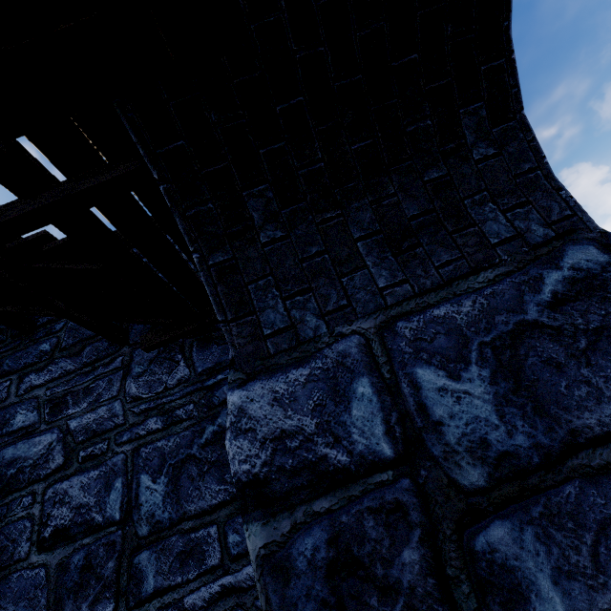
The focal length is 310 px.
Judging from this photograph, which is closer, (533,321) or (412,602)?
(412,602)

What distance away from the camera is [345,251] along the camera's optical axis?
177cm

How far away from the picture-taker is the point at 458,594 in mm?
1081

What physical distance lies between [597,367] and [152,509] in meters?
3.50

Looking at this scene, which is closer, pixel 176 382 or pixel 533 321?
pixel 533 321

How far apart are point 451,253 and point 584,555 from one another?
1.34 metres

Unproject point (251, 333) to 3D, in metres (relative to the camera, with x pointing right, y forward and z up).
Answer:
(-0.30, 1.68, -0.15)

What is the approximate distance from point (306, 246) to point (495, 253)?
1043mm

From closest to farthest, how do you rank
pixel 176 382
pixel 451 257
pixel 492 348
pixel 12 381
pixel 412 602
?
pixel 412 602
pixel 492 348
pixel 451 257
pixel 176 382
pixel 12 381

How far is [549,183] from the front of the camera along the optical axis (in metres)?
1.79

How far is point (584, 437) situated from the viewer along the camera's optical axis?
4.04 ft

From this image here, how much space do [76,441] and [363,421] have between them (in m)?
3.42

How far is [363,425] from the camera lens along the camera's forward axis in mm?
1388

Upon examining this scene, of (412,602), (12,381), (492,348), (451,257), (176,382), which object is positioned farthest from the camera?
(12,381)

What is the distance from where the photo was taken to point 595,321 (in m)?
1.43

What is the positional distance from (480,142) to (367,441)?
181cm

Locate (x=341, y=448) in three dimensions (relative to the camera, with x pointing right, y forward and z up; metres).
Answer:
(0.16, 1.36, -0.63)

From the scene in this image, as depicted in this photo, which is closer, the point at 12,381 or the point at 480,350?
the point at 480,350

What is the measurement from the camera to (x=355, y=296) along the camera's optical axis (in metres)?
1.68

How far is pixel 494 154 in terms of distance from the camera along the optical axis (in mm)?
1816

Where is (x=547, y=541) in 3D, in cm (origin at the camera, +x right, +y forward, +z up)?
(88, 111, -86)

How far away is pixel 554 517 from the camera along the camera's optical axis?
1134 mm

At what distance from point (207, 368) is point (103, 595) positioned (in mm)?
2033
